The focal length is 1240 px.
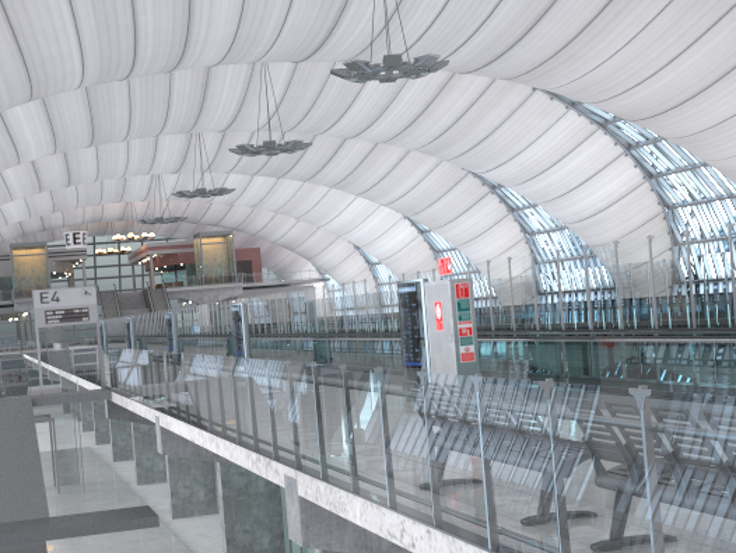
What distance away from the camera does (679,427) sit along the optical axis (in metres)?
5.29

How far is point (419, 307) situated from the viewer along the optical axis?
18837mm

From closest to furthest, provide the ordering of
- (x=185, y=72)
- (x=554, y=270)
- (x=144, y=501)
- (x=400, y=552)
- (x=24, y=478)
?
(x=400, y=552), (x=554, y=270), (x=24, y=478), (x=144, y=501), (x=185, y=72)

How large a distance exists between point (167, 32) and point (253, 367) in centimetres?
3347

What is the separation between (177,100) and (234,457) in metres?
49.5

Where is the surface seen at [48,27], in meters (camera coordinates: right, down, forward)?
(-10.87, -8.45, 42.19)

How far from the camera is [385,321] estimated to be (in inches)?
1147

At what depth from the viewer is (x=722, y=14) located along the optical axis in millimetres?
48306

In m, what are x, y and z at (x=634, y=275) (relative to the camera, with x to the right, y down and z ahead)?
(3.84, -0.02, 17.97)

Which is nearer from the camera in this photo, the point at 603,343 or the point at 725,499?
the point at 725,499

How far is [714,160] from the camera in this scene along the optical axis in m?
57.0

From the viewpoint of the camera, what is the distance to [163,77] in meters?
60.5

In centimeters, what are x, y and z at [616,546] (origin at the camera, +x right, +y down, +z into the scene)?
(118, 129, 589)

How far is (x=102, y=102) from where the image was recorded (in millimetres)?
60920

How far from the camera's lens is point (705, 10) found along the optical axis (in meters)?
48.2

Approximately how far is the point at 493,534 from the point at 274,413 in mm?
5657

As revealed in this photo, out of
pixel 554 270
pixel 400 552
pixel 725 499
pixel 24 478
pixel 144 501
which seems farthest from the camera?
pixel 144 501

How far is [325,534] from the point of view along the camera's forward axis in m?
12.1

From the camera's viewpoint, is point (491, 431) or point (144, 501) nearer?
point (491, 431)

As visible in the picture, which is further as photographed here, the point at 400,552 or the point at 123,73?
the point at 123,73

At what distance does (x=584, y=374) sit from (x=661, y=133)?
1687 inches

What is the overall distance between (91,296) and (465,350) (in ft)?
52.9

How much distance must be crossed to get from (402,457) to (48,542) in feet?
104
